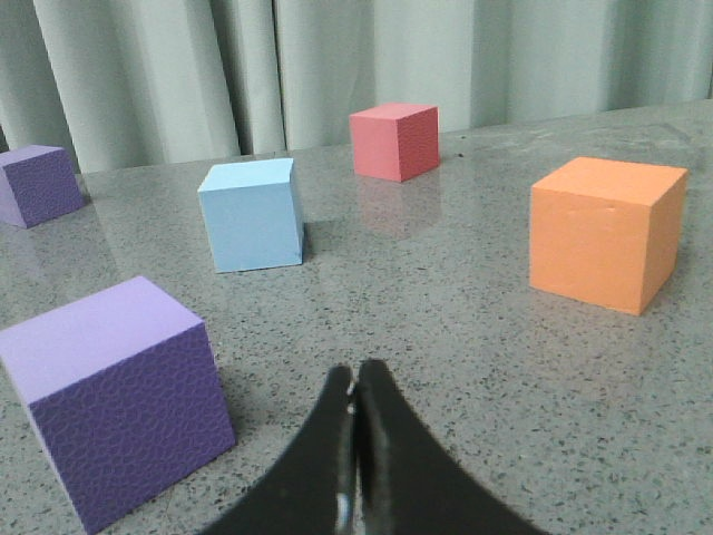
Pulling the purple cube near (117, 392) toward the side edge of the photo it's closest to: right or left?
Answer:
Left
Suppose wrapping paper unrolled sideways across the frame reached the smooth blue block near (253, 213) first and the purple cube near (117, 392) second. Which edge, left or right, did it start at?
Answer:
Right
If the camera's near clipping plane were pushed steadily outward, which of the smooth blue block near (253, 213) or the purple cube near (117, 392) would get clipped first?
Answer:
The purple cube
